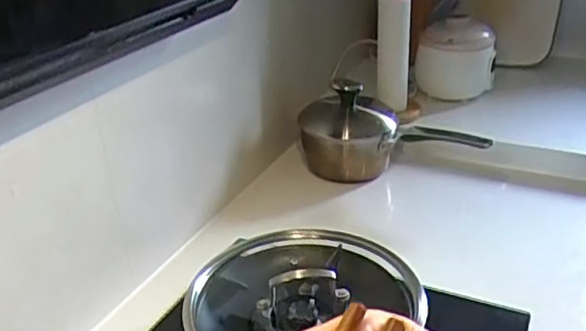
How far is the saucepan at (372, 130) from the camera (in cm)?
106.8
